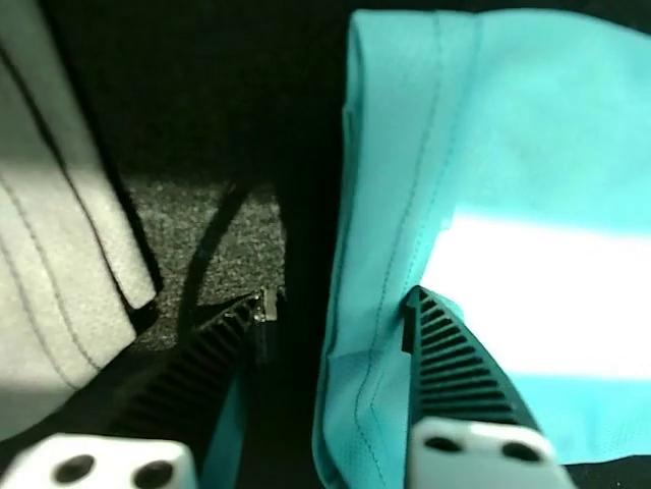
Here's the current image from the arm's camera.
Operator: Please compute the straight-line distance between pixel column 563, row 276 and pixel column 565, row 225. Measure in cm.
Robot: 1.7 centimetres
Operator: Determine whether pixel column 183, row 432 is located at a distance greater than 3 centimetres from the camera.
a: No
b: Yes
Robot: b
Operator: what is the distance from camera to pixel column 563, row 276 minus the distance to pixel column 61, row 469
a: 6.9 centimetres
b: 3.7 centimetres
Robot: a
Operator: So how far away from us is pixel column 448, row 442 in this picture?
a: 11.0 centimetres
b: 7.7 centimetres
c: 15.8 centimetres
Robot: b
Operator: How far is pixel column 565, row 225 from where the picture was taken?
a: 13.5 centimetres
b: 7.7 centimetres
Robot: a
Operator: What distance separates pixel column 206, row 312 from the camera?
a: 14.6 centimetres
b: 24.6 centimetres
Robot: a
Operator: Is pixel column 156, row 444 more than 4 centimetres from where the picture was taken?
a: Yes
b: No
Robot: a
